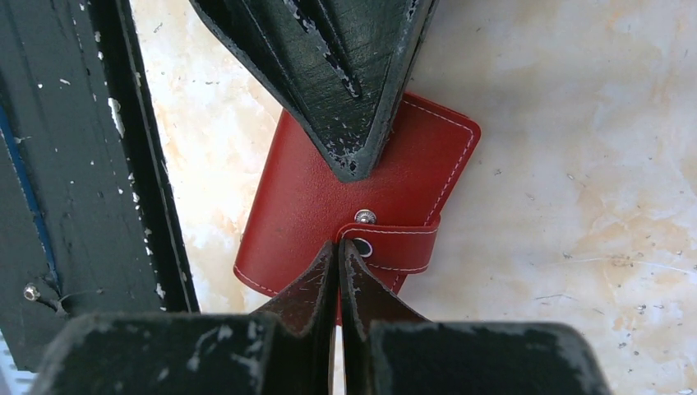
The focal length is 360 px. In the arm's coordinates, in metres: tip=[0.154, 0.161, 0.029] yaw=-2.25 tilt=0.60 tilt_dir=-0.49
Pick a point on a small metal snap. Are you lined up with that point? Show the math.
Small metal snap: pixel (366, 217)
Going straight down, the gripper lands at: (345, 230)
Gap right in the image ≈ 0.011 m
Gap up in the image ≈ 0.014 m
Image right, in the arm's axes = (cos(yaw), sin(yaw)) = (cos(-2.25), sin(-2.25)) = (-0.628, -0.778)
Image up, in the arm's axes = (-sin(yaw), cos(yaw)) = (0.778, -0.628)
Move = gap right * image right + gap up * image up = 0.011 * (-0.628, -0.778) + 0.014 * (0.778, -0.628) = (0.004, -0.017) m
Target = tip + move = (0.154, 0.161) + (0.004, -0.017) = (0.158, 0.144) m
Length of the move = sqrt(0.004^2 + (-0.017)^2) = 0.017 m
Lined up (within 0.02 m)? 0.017 < 0.02, so yes
